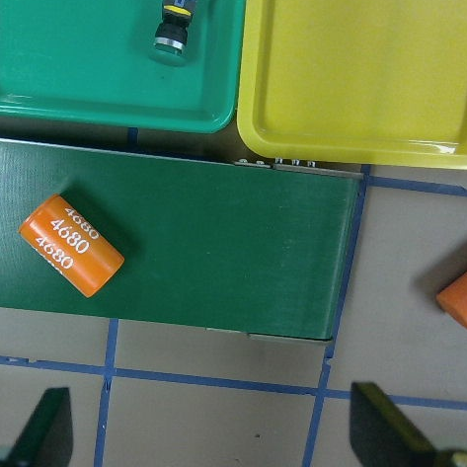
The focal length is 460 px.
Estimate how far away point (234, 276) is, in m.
0.412
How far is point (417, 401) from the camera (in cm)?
51.3
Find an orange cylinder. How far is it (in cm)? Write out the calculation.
Location: (56, 230)
Opposite edges: (35, 210), (107, 281)
Apparent size = √((107 − 35)² + (281 − 210)²) = 101 px
Real size ≈ 8.4 cm
Distance = focal length × real size / apparent size = 460 × 8.4 / 101 = 38.3 cm
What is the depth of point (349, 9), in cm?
42.9
